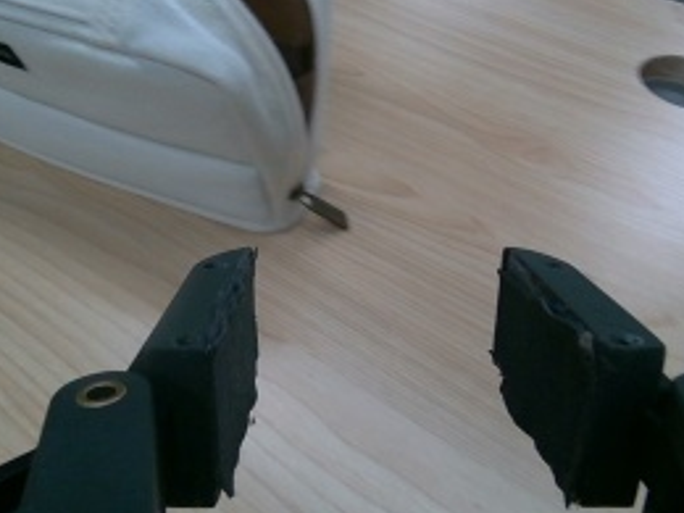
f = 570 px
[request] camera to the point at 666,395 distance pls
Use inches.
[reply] About 2.8in.
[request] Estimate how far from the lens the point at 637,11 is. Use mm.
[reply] Estimated at 363mm.
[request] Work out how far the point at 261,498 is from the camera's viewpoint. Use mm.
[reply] I'd say 182mm.
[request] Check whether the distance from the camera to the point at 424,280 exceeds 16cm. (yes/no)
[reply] yes
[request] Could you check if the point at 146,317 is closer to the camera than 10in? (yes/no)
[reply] yes
